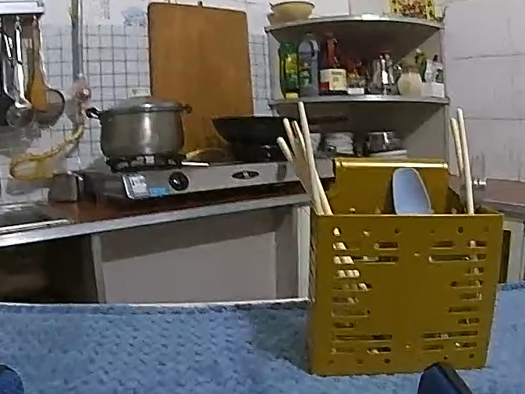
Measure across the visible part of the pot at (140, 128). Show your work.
Real size ≈ 16.5 cm
Edges: (137, 97), (141, 156)
Size in the image = sqrt((141 - 137)^2 + (156 - 97)^2) = 59 px
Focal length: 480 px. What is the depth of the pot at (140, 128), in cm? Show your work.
Depth = focal length * real size / size in the image = 480 * 16.5 / 59 = 134.2 cm
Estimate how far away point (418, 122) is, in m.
1.935
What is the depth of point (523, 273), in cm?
110.2
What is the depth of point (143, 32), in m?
1.647
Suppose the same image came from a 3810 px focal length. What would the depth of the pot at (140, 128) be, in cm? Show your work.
Depth = focal length * real size / size in the image = 3810 * 16.5 / 59 = 1065.5 cm
